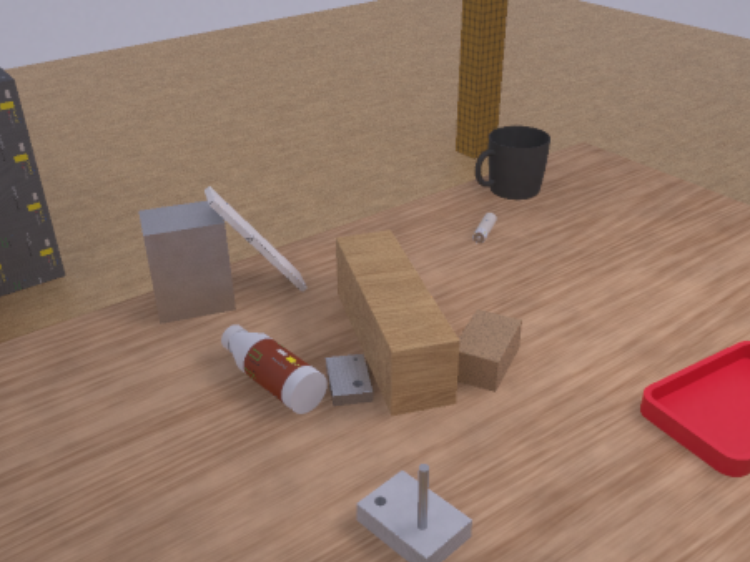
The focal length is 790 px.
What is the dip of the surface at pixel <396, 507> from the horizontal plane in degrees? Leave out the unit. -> 0
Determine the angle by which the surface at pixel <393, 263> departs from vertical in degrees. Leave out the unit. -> 90
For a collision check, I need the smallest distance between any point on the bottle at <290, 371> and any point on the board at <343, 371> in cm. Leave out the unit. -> 0.6
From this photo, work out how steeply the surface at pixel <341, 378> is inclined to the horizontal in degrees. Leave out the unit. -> 0
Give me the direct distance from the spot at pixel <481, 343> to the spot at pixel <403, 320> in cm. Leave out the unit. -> 9.6
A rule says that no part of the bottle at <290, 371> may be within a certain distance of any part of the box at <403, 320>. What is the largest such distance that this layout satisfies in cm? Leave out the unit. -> 5.8
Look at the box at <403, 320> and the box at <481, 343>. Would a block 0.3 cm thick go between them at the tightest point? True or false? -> True.
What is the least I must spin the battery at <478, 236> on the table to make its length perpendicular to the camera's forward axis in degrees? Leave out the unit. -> 69
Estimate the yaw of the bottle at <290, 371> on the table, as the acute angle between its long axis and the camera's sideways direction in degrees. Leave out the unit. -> 47
